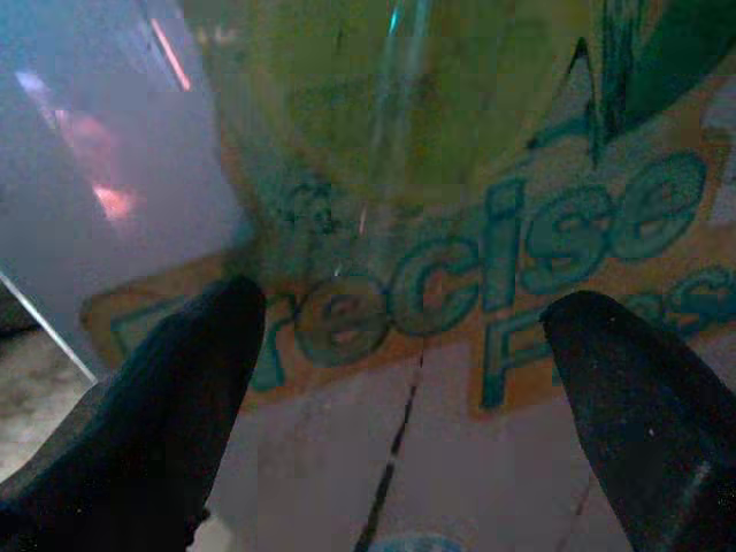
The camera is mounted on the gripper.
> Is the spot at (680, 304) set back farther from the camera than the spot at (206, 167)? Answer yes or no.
Yes.
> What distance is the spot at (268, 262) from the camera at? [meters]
0.106m.
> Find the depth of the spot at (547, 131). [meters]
0.101m.
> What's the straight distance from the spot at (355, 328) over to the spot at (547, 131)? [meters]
0.064m.
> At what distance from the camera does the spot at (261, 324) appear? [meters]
0.098m.
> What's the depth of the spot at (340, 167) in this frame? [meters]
0.097m.
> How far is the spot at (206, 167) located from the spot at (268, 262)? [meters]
0.025m.
